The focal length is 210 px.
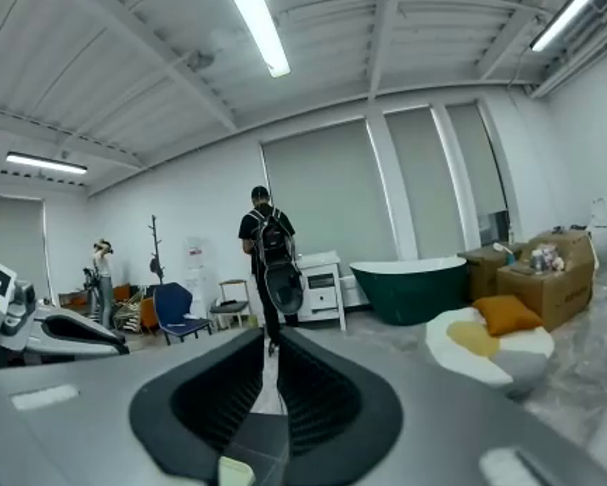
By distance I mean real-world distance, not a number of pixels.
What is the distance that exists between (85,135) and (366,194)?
402.4 cm

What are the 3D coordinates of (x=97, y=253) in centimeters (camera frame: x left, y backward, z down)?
(334.3, -254.5, 25.5)

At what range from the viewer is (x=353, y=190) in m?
2.891

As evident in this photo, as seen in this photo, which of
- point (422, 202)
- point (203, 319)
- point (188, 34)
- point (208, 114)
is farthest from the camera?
point (422, 202)

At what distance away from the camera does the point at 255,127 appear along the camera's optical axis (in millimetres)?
2880

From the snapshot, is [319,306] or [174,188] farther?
[174,188]

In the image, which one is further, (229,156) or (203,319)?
(229,156)

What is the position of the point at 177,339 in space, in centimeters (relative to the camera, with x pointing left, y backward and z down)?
(154.9, -231.2, 126.5)

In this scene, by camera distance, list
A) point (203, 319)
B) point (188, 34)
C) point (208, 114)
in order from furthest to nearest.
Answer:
point (208, 114), point (203, 319), point (188, 34)

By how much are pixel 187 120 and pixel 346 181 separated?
2.389 metres

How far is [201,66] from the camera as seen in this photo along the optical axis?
1.223m

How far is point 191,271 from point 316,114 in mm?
2918

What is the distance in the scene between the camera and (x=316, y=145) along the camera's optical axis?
2.900 m

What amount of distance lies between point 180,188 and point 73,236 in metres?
2.812

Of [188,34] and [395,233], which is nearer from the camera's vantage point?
[188,34]

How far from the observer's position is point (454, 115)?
262.5cm

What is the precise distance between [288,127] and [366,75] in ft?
4.226

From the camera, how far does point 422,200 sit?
2.755 meters

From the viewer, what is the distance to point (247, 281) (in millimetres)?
2892

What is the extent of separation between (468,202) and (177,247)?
438.5cm

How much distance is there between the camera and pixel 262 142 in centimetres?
290.5

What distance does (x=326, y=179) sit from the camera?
292.2 centimetres

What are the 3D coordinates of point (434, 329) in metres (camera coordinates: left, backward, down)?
(-1.032, -1.528, 0.678)
